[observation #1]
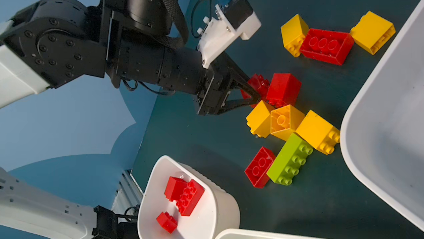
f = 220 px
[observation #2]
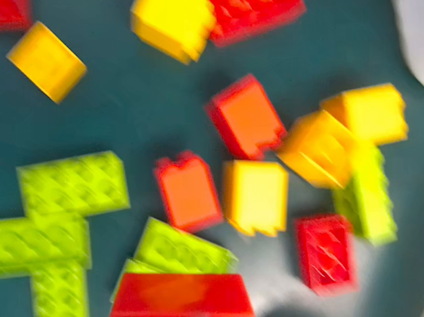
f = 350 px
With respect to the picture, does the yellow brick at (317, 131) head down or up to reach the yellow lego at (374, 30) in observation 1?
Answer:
up
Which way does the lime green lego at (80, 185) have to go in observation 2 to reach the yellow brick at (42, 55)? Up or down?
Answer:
up
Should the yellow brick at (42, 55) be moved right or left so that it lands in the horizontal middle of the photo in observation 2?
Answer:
right
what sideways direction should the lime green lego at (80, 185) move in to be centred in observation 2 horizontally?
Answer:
right
